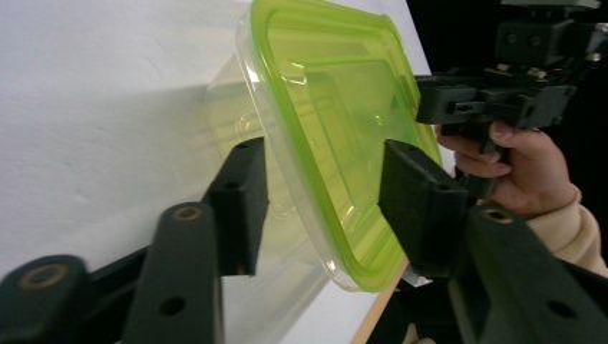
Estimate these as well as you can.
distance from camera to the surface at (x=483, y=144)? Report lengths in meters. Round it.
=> 0.26m
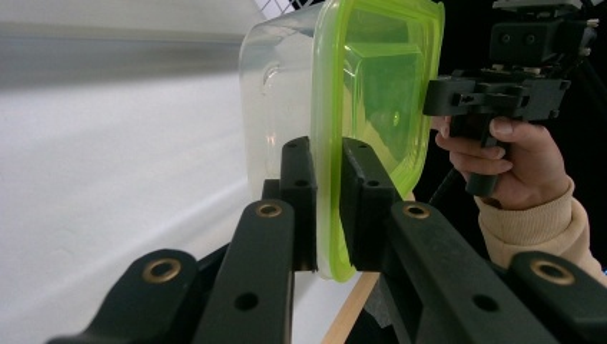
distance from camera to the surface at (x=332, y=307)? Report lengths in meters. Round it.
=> 0.28m
